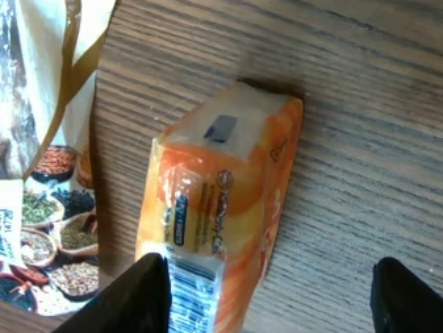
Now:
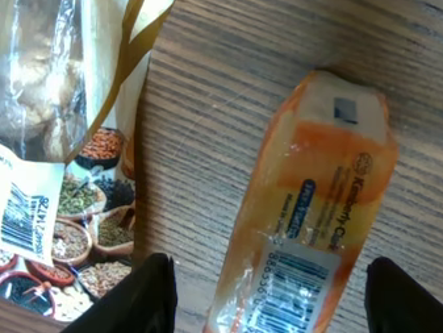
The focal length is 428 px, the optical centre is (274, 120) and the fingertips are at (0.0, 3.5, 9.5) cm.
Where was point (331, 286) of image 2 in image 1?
[222, 286]
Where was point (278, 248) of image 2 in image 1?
[171, 254]
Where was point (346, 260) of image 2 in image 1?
[231, 263]
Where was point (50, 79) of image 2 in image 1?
[0, 106]
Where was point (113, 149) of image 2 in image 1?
[65, 164]
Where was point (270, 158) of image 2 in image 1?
[152, 178]
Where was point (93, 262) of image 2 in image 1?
[61, 264]
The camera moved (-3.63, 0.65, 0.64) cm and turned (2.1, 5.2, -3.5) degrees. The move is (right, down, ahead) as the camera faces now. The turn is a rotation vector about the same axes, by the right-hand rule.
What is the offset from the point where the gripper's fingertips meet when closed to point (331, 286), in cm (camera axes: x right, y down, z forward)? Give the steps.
Match in image 1: (222, 286)
Lens distortion: small
Corrected for the turn = (222, 286) rotated by (-2.1, -5.2, 3.5) degrees = (170, 302)
Parallax in x = 170 - 331 = -161 px
Pixels from centre = 170 - 274 = -104 px
Depth = (focal length * move right - pixels from centre * move ahead) / parallax = (428 * (-3.63) - (-104) * 0.64) / (-161) = (-1553.64 - (-66.56)) / (-161) = -1487.08 / (-161) = 9.2 cm
Right of the camera = (x - centre x) * depth / focal length = (331 - 274) * 9.2 / 428 = 1.2 cm
Down from the camera = (y - centre y) * depth / focal length = (286 - 120) * 9.2 / 428 = 3.6 cm
Offset = (right, down, depth) - fingertips = (1.2, 3.6, 9.2) - (0.0, 3.5, 9.5) = (1.2, 0.1, -0.3) cm
Would closing now pinch that exact spot? yes
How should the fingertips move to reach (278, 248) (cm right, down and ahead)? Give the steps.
Match in image 1: (171, 254)
Lens distortion: small
Corrected for the turn = (171, 254) rotated by (-2.1, -5.2, 3.5) degrees = (118, 267)
Parallax in x = 118 - 278 = -160 px
Pixels from centre = 118 - 274 = -156 px
Depth = (focal length * move right - pixels from centre * move ahead) / parallax = (428 * (-3.63) - (-156) * 0.64) / (-160) = (-1553.64 - (-99.84)) / (-160) = -1453.8 / (-160) = 9.1 cm
Right of the camera = (x - centre x) * depth / focal length = (278 - 274) * 9.1 / 428 = 0.1 cm
Down from the camera = (y - centre y) * depth / focal length = (248 - 120) * 9.1 / 428 = 2.7 cm
Offset = (right, down, depth) - fingertips = (0.1, 2.7, 9.1) - (0.0, 3.5, 9.5) = (0.1, -0.8, -0.4) cm
Would closing now pinch that exact spot? yes
